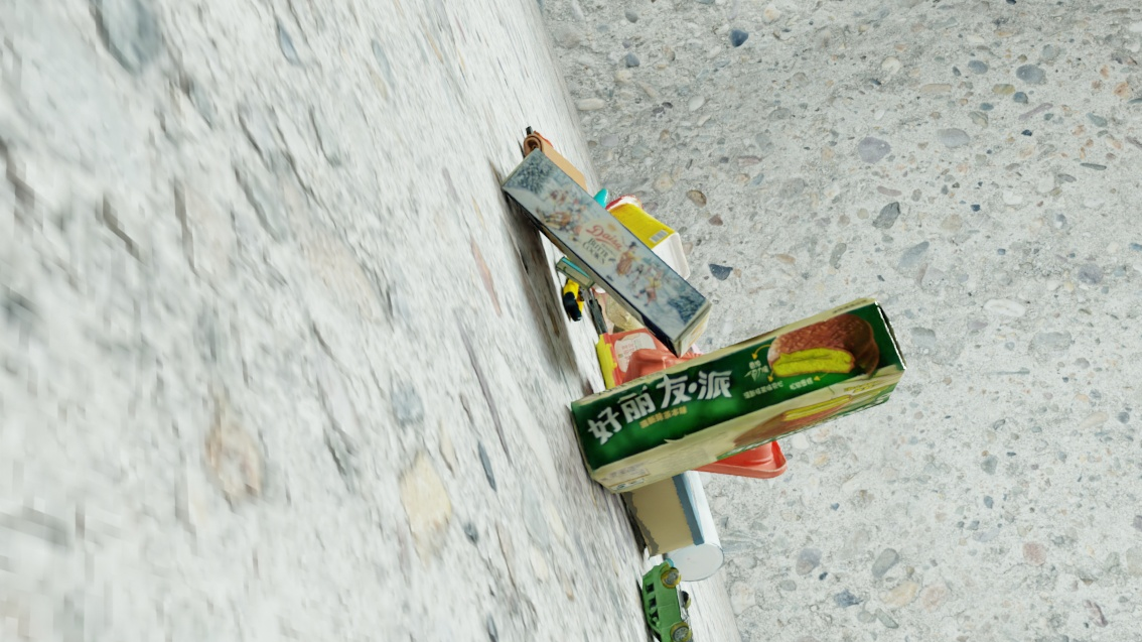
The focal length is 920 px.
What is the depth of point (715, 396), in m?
0.675
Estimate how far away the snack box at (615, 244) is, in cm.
77.5
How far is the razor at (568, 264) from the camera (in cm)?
94.2
